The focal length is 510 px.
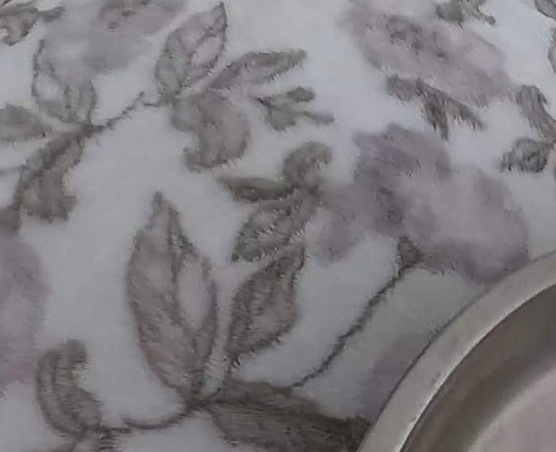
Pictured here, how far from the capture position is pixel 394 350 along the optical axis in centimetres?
13.8

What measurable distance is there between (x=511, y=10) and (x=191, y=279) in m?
0.20

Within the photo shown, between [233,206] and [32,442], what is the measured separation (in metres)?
0.09

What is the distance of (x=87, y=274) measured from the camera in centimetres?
14.5

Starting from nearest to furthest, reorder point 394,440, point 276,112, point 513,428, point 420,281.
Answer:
point 394,440, point 513,428, point 420,281, point 276,112

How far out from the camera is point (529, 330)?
0.12 metres

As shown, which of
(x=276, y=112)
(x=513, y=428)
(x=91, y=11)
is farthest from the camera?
(x=91, y=11)

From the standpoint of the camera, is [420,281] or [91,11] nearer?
[420,281]

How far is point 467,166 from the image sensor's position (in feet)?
0.56

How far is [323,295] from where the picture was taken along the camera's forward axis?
0.14 metres

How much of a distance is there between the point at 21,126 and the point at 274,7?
0.11 metres

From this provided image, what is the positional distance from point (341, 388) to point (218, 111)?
10.1 cm

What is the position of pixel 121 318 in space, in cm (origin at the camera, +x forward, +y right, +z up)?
(13.9, -4.5, -2.4)

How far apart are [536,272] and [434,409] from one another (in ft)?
0.14

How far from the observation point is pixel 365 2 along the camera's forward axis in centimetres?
20.8

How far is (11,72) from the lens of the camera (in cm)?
18.6

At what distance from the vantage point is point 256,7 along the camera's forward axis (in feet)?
0.67

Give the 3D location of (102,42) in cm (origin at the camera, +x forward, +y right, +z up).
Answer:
(19.2, -7.2, 7.8)

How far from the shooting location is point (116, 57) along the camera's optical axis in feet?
0.61

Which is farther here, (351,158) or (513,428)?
(351,158)

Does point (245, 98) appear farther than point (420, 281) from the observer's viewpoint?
Yes

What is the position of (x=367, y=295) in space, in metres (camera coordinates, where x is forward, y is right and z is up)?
(0.145, 0.026, -0.020)

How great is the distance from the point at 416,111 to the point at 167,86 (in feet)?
0.29
